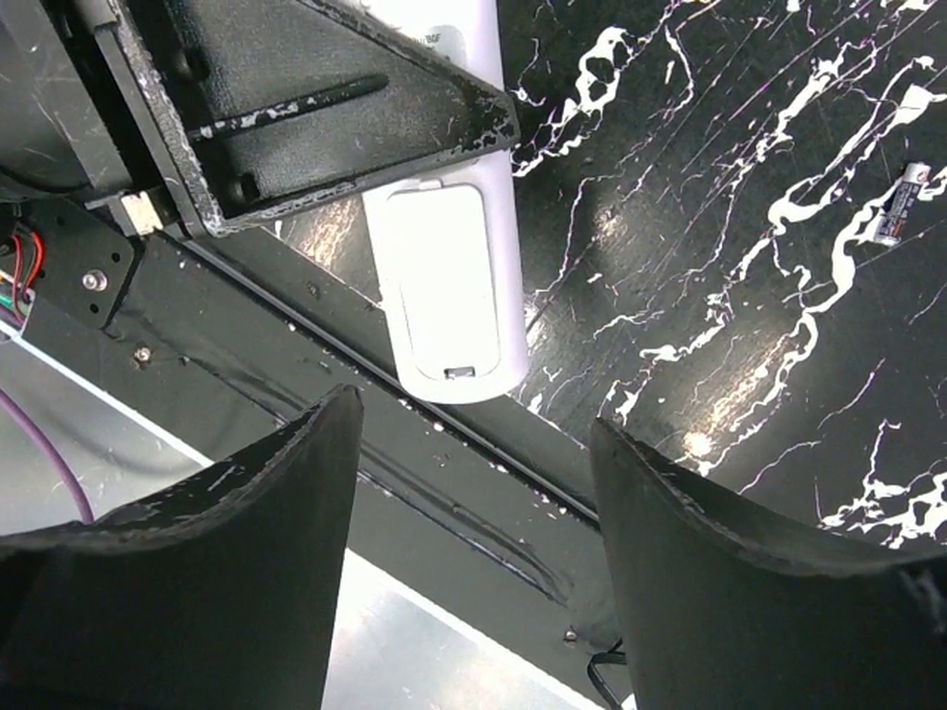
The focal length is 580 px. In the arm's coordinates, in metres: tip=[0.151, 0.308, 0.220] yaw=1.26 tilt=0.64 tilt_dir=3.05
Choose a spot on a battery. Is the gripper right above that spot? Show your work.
Battery: at (915, 176)
Going straight down, the gripper lands at: (495, 387)
Offset right in the image ≈ 0.197 m
Offset up in the image ≈ 0.073 m
Image right, in the arm's axes = (cos(yaw), sin(yaw)) = (cos(1.26), sin(1.26)) = (0.306, 0.952)
Image up, in the arm's axes = (-sin(yaw), cos(yaw)) = (-0.952, 0.306)
Move = offset right × image right + offset up × image up = 0.197 × (0.306, 0.952) + 0.073 × (-0.952, 0.306) = (-0.009, 0.210) m
New position = tip + move = (0.151, 0.308) + (-0.009, 0.210) = (0.142, 0.518) m
Length of the move = √((-0.009)² + 0.210²) = 0.210 m
Lined up (within 0.02 m)? 0.210 ≥ 0.02, so no
